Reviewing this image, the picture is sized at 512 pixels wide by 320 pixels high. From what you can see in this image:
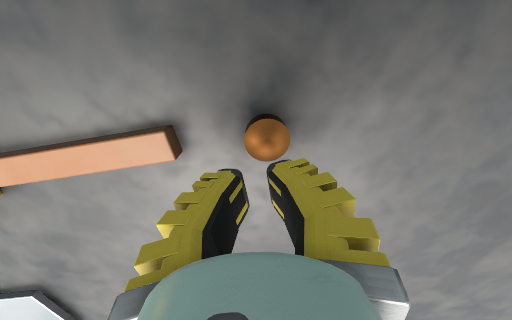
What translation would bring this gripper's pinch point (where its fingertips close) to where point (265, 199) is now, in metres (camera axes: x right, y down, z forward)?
(0.009, 0.019, 0.076)

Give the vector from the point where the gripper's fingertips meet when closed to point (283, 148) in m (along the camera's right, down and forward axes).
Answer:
(0.020, -0.030, 0.028)

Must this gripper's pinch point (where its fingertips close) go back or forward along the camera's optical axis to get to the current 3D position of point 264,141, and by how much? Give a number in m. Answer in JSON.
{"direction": "forward", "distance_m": 0.021}

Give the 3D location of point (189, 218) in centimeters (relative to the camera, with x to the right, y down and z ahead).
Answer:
(-3.0, 2.6, 8.2)

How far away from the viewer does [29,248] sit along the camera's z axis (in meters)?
0.226

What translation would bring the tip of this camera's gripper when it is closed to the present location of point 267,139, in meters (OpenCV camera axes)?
(0.007, -0.037, 0.021)

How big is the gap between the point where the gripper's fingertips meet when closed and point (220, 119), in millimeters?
72

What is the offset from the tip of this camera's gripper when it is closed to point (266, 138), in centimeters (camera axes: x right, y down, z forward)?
(0.7, -3.7, 2.0)

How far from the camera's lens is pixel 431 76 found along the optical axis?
0.138 meters

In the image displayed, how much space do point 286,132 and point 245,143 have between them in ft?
0.107

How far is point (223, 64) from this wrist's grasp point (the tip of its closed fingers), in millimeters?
95

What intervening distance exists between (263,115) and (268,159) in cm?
3.5

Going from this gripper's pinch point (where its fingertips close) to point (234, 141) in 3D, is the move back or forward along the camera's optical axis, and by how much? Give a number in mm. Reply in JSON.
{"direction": "forward", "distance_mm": 45}

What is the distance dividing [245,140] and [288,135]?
33 millimetres

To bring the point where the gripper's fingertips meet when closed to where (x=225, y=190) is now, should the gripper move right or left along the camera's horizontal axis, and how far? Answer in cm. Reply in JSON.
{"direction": "left", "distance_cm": 1.8}

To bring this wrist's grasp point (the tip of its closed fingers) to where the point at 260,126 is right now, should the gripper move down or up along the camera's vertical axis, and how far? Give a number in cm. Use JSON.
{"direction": "up", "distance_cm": 4.6}

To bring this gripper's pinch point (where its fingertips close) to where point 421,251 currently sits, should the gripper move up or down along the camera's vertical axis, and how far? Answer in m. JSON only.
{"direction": "down", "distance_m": 0.093}

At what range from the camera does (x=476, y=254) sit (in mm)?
236

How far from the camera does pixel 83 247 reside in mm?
226

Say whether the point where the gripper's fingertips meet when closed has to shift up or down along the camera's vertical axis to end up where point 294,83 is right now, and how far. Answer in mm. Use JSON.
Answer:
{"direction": "up", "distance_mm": 79}
